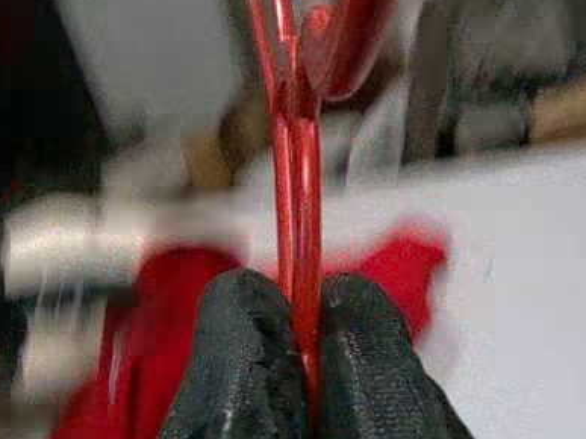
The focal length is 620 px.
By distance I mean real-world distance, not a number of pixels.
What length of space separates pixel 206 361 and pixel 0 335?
305 millimetres

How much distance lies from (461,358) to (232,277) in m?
0.375

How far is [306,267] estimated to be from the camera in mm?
82

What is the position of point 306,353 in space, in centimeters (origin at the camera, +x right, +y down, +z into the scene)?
(0.2, 1.7, 7.9)

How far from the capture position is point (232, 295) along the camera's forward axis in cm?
8.0

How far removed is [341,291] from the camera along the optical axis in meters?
0.083

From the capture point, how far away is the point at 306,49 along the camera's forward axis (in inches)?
2.95

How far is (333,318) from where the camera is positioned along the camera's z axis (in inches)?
3.08

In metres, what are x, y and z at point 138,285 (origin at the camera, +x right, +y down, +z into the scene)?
(-0.091, 0.039, 0.354)

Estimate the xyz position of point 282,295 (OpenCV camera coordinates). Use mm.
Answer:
(-2, 11, 85)

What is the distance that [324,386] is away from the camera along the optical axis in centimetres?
7.0

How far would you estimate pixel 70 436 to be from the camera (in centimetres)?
35.2

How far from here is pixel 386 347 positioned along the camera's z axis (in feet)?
0.236

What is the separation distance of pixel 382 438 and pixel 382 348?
0.53 inches

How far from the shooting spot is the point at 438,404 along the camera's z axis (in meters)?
0.067

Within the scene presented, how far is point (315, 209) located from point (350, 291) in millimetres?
12

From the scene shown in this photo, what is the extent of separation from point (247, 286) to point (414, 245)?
48.9 centimetres
